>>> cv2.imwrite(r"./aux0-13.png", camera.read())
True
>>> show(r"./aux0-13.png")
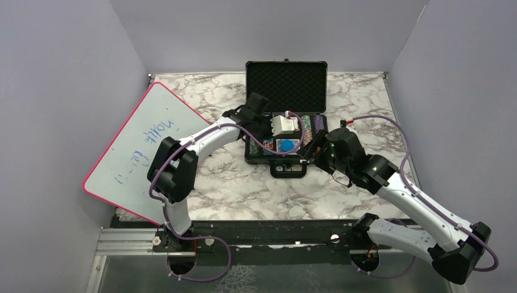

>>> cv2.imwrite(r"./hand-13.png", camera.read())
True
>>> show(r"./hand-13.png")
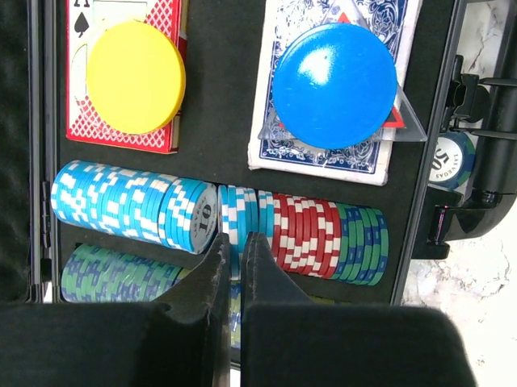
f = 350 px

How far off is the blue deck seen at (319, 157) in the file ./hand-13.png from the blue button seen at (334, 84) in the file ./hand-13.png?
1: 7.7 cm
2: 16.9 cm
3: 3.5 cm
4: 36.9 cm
3: 3.5 cm
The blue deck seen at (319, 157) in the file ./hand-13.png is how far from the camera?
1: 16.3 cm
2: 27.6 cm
1: 16.3 cm
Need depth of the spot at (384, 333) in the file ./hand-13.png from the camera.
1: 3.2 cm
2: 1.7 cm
1: 3.2 cm
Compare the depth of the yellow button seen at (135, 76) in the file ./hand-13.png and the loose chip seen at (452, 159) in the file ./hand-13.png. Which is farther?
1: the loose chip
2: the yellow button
1: the loose chip
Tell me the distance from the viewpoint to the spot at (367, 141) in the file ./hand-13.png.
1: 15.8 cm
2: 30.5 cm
1: 15.8 cm
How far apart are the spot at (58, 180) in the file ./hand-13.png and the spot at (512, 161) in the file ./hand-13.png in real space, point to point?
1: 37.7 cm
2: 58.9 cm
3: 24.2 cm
3: 24.2 cm
